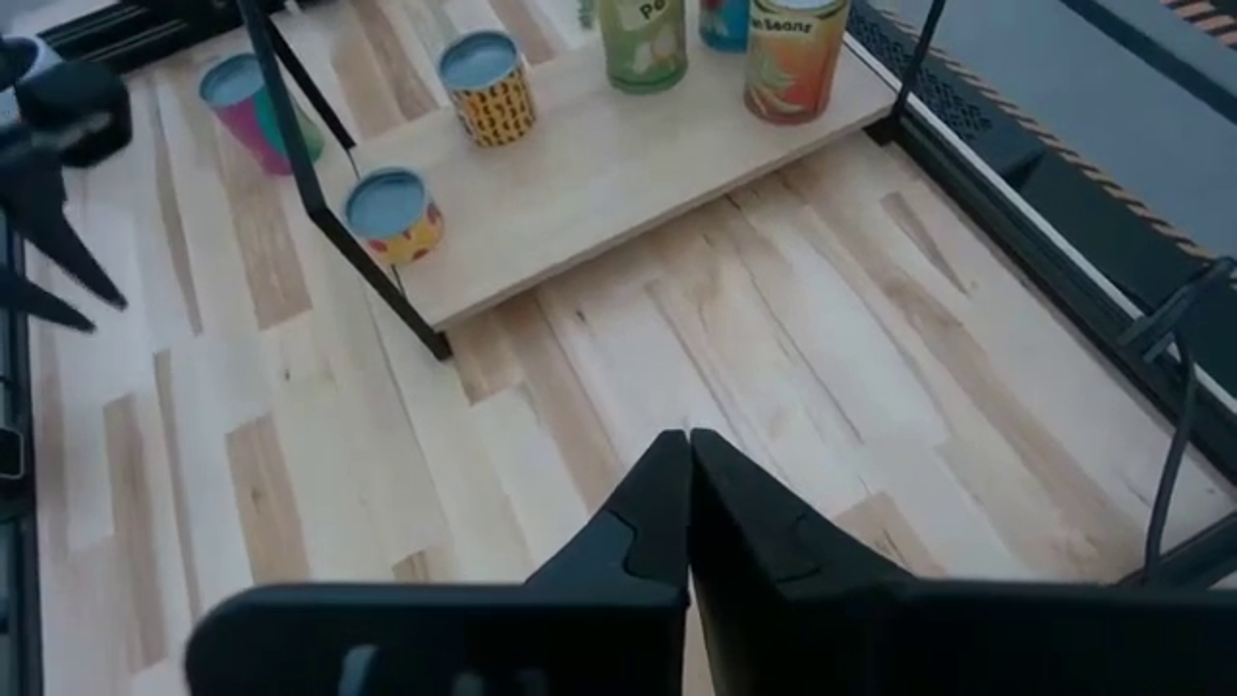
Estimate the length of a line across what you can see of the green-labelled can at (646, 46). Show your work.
Actual size ≈ 6.1 cm
Edges: (605, 46), (685, 46)
Apparent size = 685 - 605 = 80 px
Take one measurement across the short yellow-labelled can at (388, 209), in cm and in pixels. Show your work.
Actual size ≈ 7.3 cm
Edges: (369, 174), (416, 258)
Apparent size = sqrt((416 - 369)^2 + (258 - 174)^2) = 96 px
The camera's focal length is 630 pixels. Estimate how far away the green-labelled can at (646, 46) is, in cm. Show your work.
Depth = focal length * actual size / apparent size = 630 * 6.1 / 80 = 48.0 cm
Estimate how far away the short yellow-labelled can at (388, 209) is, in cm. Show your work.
Depth = focal length * actual size / apparent size = 630 * 7.3 / 96 = 47.9 cm
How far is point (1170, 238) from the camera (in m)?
1.390
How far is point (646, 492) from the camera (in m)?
0.080
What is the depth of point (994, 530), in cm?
38.3
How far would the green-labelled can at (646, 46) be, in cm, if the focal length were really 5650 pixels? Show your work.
Depth = focal length * actual size / apparent size = 5650 * 6.1 / 80 = 430.8 cm
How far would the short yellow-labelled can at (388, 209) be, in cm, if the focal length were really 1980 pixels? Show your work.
Depth = focal length * actual size / apparent size = 1980 * 7.3 / 96 = 150.6 cm
